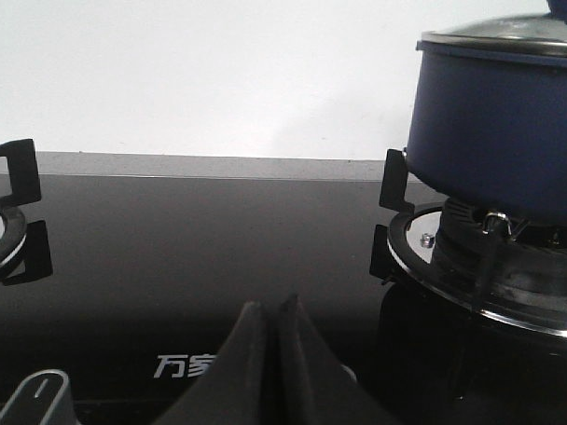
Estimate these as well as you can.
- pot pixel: (x=491, y=130)
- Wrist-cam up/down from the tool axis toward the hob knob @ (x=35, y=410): Down.
